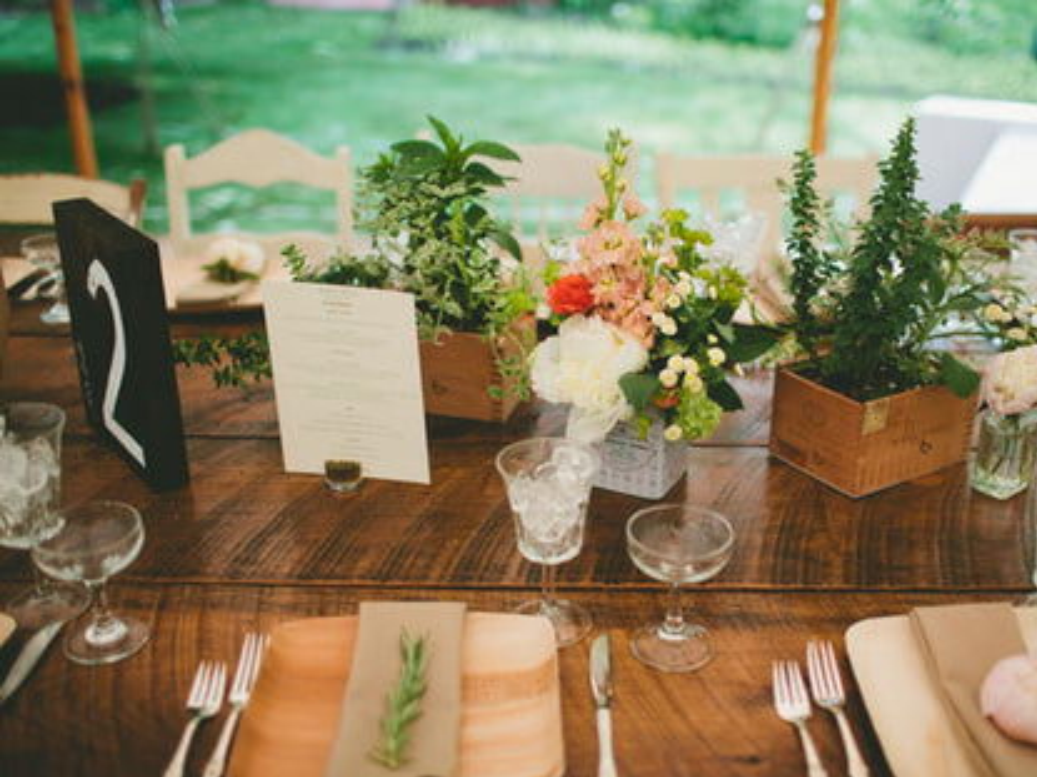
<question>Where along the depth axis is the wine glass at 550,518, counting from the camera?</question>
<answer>1.16 metres</answer>
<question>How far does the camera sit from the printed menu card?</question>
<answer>1.32 metres</answer>
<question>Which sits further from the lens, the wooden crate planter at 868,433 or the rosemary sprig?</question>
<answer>the wooden crate planter</answer>
